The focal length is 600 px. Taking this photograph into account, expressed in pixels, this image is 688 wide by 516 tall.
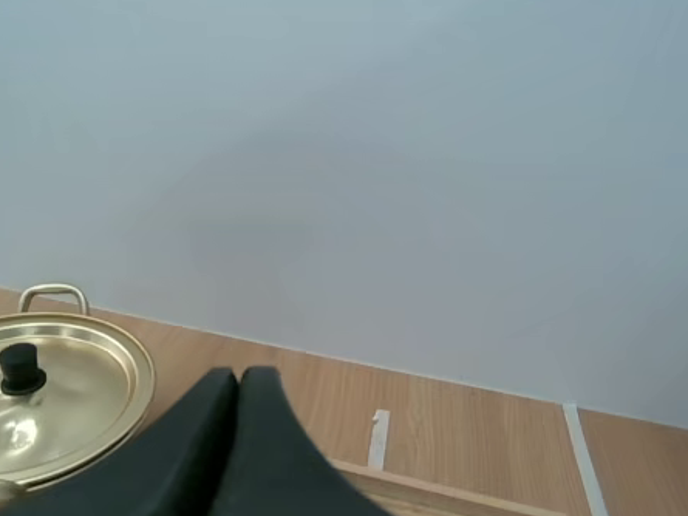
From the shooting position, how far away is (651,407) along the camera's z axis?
1.776 ft

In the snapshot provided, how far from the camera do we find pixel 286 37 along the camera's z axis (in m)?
0.45

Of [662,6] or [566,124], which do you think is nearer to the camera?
[662,6]

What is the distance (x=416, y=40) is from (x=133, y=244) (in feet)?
1.03

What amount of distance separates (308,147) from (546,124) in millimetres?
183

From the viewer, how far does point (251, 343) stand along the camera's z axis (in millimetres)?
579

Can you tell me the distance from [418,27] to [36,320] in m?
0.36

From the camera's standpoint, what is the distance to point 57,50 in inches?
18.87

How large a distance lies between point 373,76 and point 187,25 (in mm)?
151

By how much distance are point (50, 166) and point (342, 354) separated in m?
0.32

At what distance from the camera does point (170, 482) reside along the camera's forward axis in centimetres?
7.0

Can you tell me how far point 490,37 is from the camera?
428mm

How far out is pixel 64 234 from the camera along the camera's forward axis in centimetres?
56.1

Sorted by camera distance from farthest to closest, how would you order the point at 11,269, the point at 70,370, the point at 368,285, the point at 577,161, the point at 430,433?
the point at 11,269
the point at 368,285
the point at 430,433
the point at 577,161
the point at 70,370

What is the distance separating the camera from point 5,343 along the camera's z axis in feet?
1.39

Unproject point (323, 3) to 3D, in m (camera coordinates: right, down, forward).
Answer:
(-0.015, -0.188, 0.433)

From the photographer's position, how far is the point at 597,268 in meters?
0.49

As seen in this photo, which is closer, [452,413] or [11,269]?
[452,413]

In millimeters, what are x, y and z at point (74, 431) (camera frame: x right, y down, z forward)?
(-162, 105, 355)

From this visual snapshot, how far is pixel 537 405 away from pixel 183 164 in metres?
0.38

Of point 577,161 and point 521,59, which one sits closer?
point 521,59

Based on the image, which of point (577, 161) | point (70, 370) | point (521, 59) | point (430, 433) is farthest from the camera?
point (430, 433)

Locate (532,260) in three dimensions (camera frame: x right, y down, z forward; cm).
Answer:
(15.4, 0.1, 50.0)
